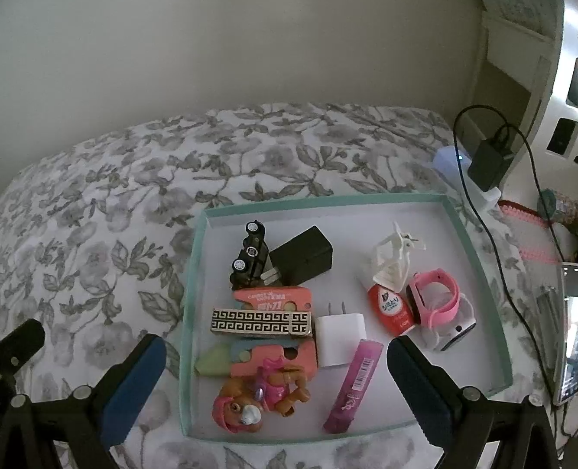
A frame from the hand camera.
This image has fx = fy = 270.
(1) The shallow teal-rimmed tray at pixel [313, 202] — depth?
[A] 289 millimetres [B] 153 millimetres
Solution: [A] 289 millimetres
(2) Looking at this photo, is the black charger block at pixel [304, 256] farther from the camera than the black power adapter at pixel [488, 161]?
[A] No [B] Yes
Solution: [A] No
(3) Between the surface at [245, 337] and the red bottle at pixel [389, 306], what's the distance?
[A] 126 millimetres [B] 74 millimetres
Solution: [A] 126 millimetres
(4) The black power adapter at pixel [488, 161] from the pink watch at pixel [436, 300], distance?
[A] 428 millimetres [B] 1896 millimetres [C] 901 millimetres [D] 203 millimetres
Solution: [D] 203 millimetres
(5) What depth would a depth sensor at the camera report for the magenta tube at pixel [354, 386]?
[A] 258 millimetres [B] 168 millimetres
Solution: [B] 168 millimetres
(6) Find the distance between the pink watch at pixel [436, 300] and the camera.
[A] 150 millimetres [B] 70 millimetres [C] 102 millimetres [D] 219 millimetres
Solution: [D] 219 millimetres
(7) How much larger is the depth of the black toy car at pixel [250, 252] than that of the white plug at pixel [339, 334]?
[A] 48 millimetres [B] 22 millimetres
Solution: [A] 48 millimetres
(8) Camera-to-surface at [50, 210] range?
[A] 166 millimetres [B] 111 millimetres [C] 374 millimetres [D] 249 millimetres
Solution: [C] 374 millimetres
